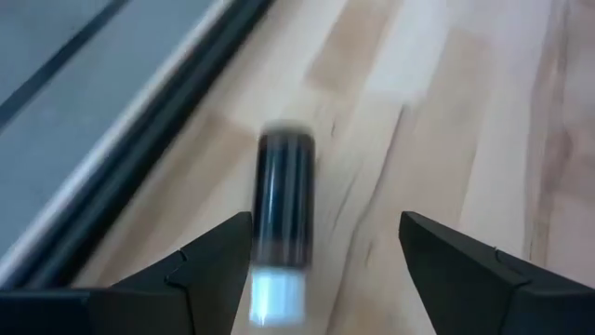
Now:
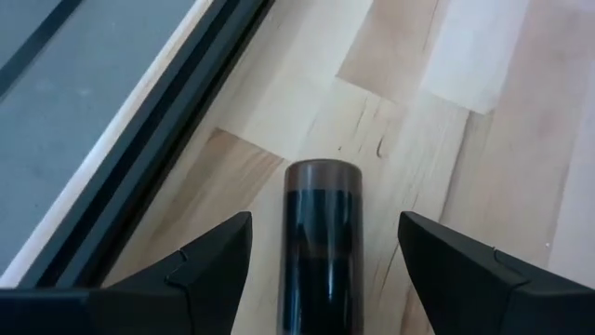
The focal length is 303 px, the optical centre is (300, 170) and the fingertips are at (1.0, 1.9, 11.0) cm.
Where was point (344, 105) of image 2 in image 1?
[307, 98]
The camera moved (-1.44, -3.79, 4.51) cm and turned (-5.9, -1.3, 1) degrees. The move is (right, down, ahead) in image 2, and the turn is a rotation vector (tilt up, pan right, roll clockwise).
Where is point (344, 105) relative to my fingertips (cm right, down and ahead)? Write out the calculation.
Same point in image 1: (307, 98)
Lens distortion: small
With the camera's turn undone = (307, 98) rotated by (5.9, 1.3, -1) degrees = (313, 64)
Disparity in y = 64 - 105 = -41 px
Pixels from centre = 64 - 170 = -106 px
Depth = (focal length * move down - pixels from centre * move ahead) / disparity = (303 * (-3.79) - (-106) * 4.51) / (-41) = (-1148.37 - (-478.06)) / (-41) = -670.31 / (-41) = 16.3 cm
Right of the camera = (x - centre x) * depth / focal length = (344 - 300) * 16.3 / 303 = 2.4 cm
Down from the camera = (y - centre y) * depth / focal length = (105 - 170) * 16.3 / 303 = -3.5 cm
From the fingertips = (right, down, depth) - fingertips = (2.4, -3.5, 16.3) - (1.0, 1.9, 11.0) = (1.4, -5.4, 5.3) cm
If I closed now, would that point be between the fingertips? no
